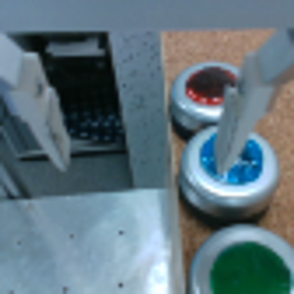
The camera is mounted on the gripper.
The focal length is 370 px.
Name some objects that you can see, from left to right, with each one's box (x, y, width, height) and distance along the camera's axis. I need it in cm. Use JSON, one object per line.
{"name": "black keyboard", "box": [46, 35, 80, 115], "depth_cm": 201.3}
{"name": "silver tin with red contents", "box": [172, 63, 66, 70], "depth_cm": 29.7}
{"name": "silver tin with blue contents", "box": [178, 126, 102, 94], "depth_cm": 24.1}
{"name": "silver tin with green contents", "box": [189, 224, 105, 70], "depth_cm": 21.3}

